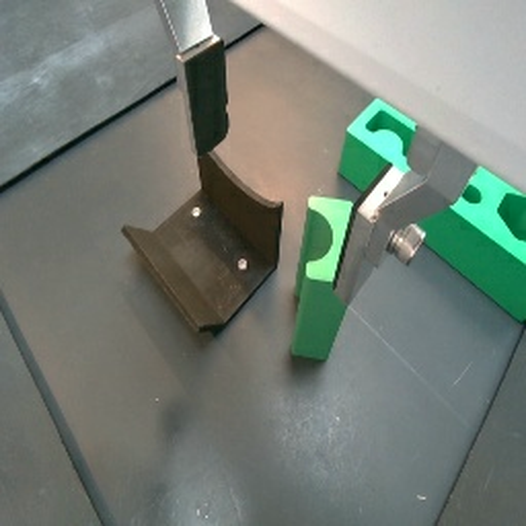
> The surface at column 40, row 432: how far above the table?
It's 19 mm up.
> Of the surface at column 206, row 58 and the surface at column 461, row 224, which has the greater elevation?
The surface at column 206, row 58 is higher.
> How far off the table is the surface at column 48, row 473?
It's 22 mm up.
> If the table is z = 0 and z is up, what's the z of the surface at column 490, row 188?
Its height is 51 mm.
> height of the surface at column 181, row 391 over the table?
Its height is 0 mm.
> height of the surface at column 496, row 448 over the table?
Its height is 20 mm.
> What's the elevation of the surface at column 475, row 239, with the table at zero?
It's 40 mm up.
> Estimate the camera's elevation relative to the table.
The camera is at 284 mm.
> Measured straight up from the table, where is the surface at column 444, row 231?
It's 27 mm up.
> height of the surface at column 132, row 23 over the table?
Its height is 0 mm.
